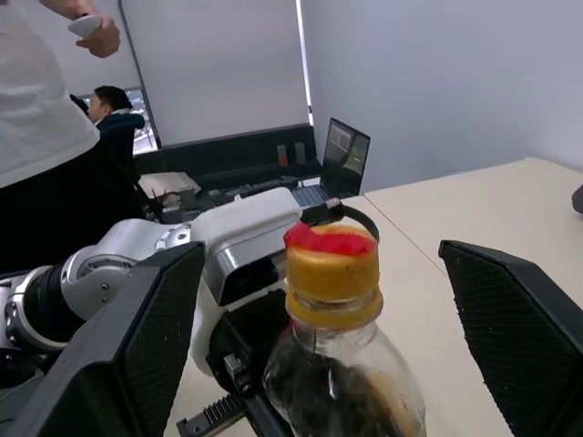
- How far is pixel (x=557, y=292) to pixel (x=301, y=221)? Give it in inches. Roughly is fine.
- Approximately 4 in.
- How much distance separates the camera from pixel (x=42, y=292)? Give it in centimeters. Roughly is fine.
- Approximately 24 cm.
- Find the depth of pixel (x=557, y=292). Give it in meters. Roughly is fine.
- Approximately 0.07 m.
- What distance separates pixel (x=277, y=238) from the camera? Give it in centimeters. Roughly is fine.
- Approximately 14 cm.
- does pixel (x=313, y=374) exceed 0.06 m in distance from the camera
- Yes.
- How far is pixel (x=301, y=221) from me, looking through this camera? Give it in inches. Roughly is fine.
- Approximately 6 in.
